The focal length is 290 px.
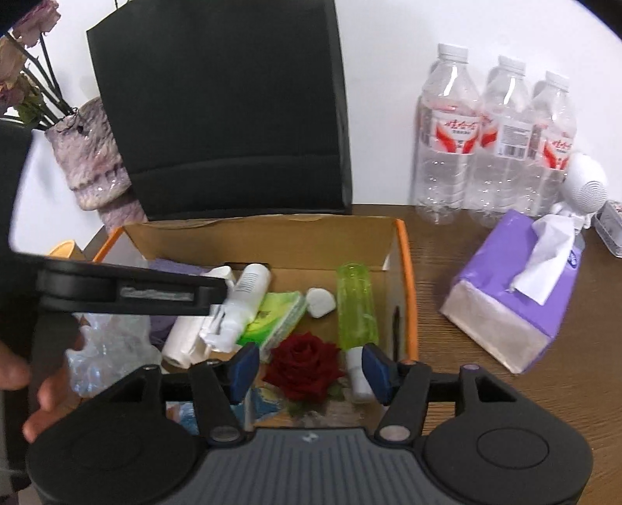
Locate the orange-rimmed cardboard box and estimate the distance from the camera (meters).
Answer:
(404, 272), 0.201 meters

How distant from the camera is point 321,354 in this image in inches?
8.37

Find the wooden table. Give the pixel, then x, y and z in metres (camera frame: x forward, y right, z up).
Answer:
(544, 382), at (0.184, 0.209, -0.093)

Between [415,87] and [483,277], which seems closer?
[483,277]

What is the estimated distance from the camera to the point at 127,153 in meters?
0.251

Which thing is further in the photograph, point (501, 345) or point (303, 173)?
point (303, 173)

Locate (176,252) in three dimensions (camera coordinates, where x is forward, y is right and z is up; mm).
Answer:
(316, -160, 32)

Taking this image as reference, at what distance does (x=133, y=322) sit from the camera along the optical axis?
0.200 m

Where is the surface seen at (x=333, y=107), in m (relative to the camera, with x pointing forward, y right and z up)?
(0.194, 0.017, 0.132)

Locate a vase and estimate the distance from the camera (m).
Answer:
(89,163), 0.264 m

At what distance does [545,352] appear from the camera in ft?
0.664

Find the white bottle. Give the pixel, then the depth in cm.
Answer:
(243, 299), 23.3 cm

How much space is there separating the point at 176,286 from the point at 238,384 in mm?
71

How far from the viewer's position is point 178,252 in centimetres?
31.5

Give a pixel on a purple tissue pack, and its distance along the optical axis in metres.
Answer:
(516, 295), 0.175 metres

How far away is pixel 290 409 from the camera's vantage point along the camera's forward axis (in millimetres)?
205

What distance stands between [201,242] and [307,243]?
0.117 meters

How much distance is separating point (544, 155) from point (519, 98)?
7.1cm

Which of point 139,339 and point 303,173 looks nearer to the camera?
point 139,339

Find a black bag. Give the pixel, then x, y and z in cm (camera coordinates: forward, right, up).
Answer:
(222, 109), at (20.8, -7.7, 14.6)

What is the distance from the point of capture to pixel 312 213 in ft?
0.904

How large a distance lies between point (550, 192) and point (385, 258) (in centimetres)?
25.7

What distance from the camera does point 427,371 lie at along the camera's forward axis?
0.088 m
